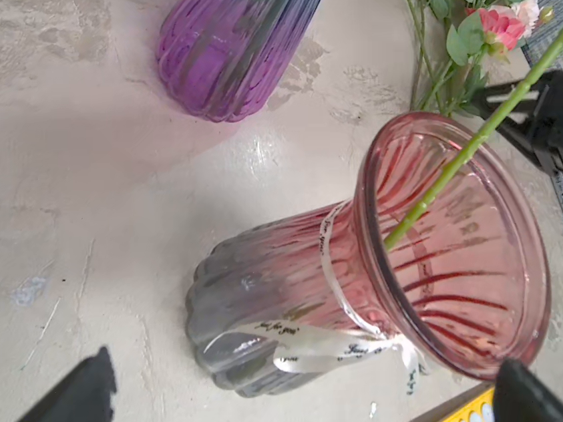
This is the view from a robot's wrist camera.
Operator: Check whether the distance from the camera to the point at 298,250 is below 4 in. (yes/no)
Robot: No
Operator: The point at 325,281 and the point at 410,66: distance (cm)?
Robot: About 43.2 cm.
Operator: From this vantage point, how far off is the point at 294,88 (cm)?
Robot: 44.9 cm or so.
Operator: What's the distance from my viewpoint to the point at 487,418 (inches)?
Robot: That's 16.5 in.
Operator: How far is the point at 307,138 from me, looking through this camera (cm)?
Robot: 43.7 cm.
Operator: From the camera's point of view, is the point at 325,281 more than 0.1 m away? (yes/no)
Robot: Yes
